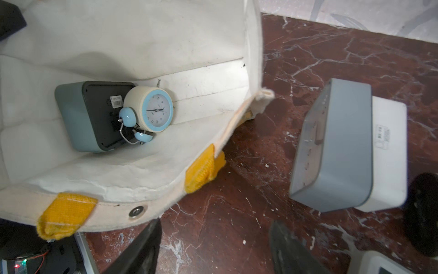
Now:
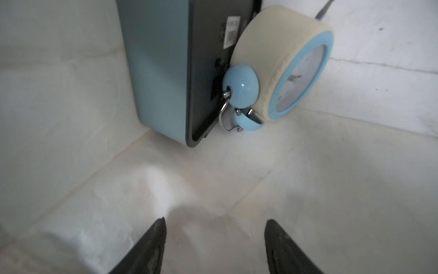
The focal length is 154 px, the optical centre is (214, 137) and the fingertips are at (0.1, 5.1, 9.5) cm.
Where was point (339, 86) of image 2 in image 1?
[187, 110]
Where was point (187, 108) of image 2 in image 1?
[95, 134]
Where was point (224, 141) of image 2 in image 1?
[137, 152]
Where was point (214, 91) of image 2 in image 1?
[115, 127]
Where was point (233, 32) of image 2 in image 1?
[118, 101]
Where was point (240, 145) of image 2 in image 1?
[147, 149]
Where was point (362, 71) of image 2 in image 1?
[192, 101]
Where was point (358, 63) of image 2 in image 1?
[189, 98]
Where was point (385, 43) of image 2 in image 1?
[193, 88]
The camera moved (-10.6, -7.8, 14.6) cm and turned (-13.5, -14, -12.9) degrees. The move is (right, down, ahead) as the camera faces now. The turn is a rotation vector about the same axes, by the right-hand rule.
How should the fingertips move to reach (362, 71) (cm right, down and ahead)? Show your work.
Same point in image 1: (192, 101)
Lens distortion: small
Corrected for the turn = (192, 101) rotated by (13.5, 14, 12.9) degrees = (243, 60)
Shift in x = 243 - 362 = -119 px
Pixels from centre = 243 - 214 = 29 px
Depth = (focal length * move right - pixels from centre * move ahead) / shift = (154 * (-10.6) - 29 * 14.6) / (-119) = (-1632.4 - 423.4) / (-119) = -2055.8 / (-119) = 17.3 cm
Right of the camera ≈ 16.7 cm
Down from the camera ≈ -6.9 cm
From the fingertips = (right, down, depth) - fingertips = (16.7, -6.9, 17.3) - (0.1, 5.1, 9.5) = (16.6, -12.0, 7.8) cm
Would closing now pinch that exact spot? no
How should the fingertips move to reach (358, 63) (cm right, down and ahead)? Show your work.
Same point in image 1: (189, 98)
Lens distortion: small
Corrected for the turn = (189, 98) rotated by (13.5, 14, 12.9) degrees = (241, 56)
Shift in x = 241 - 358 = -117 px
Pixels from centre = 241 - 214 = 27 px
Depth = (focal length * move right - pixels from centre * move ahead) / shift = (154 * (-10.6) - 27 * 14.6) / (-117) = (-1632.4 - 394.2) / (-117) = -2026.6 / (-117) = 17.3 cm
Right of the camera ≈ 16.2 cm
Down from the camera ≈ -7.8 cm
From the fingertips = (right, down, depth) - fingertips = (16.2, -7.8, 17.3) - (0.1, 5.1, 9.5) = (16.1, -12.9, 7.8) cm
Would closing now pinch that exact spot? no
